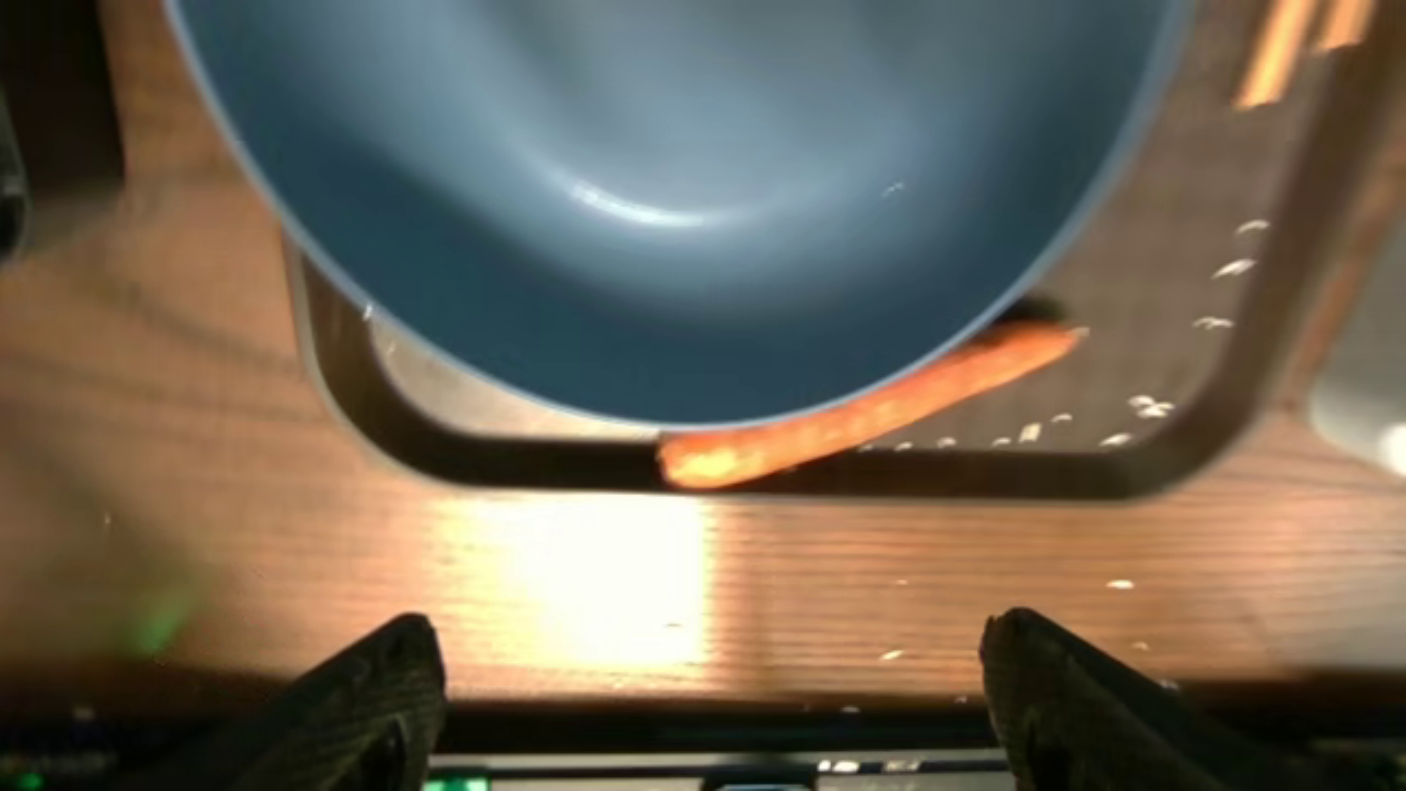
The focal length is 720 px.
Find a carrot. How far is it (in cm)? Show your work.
Pixel: (710, 460)
Opposite edges: (663, 473), (1074, 336)
Size in the image = √((1074 − 663)² + (473 − 336)²) = 433 px
Physical size ≈ 13.0 cm
Distance = focal length × physical size / size in the image = 720 × 13.0 / 433 = 21.6 cm
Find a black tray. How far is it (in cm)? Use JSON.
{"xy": [1101, 429], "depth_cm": 24.5}
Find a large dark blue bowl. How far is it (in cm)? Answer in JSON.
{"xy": [695, 205], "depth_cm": 19.9}
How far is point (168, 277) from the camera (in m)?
0.197
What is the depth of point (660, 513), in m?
0.244
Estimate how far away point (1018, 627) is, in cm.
8.5
